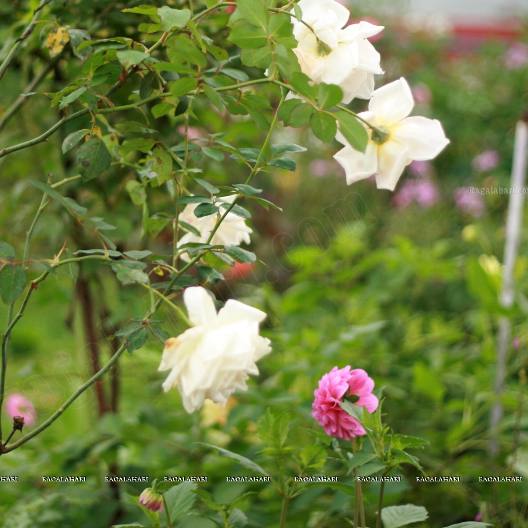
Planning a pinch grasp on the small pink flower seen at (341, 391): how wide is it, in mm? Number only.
59

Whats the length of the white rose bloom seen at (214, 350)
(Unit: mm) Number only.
91

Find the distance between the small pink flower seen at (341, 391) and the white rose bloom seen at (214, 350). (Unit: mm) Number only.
192

